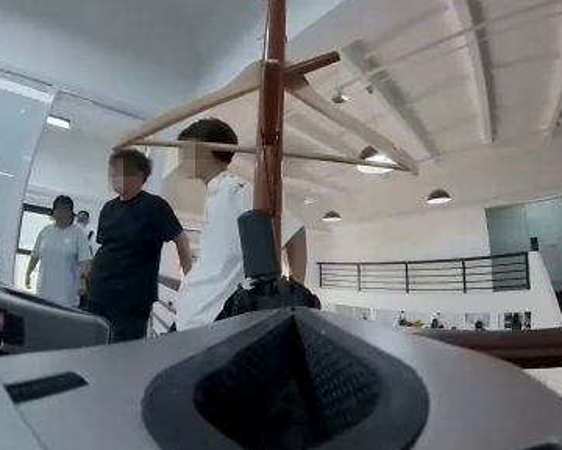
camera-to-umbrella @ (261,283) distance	0.20 m.
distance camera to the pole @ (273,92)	0.21 m.
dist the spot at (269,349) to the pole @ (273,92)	0.21 m.
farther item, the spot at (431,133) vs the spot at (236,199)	The spot at (431,133).
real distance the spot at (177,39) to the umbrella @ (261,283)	2.96 m.
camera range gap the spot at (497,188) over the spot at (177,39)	1.85 m.
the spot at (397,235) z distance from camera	5.81 m.
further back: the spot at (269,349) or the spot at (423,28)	The spot at (423,28).
